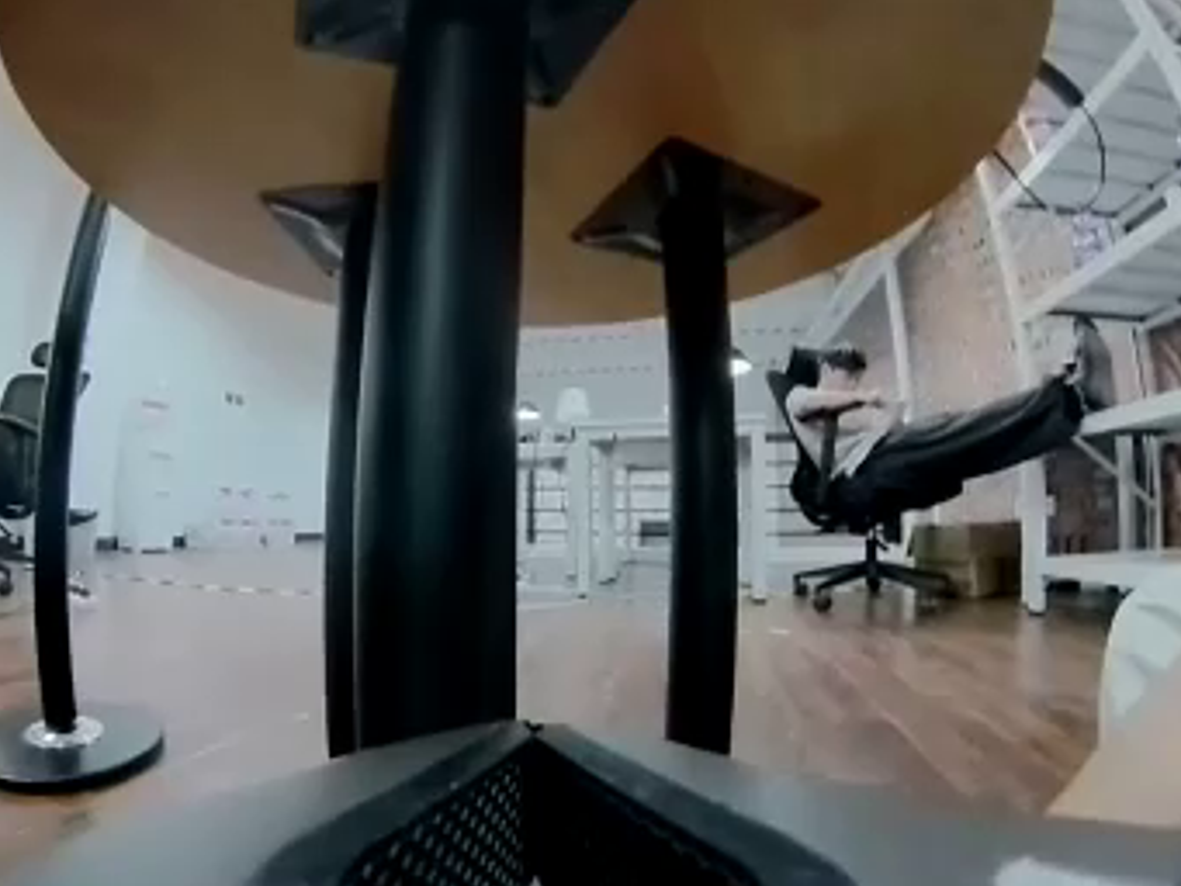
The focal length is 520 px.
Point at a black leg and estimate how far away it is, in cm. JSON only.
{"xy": [434, 465], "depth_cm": 21.2}
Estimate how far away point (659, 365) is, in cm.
488.2
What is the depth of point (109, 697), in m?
0.757
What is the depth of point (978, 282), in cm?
236.7
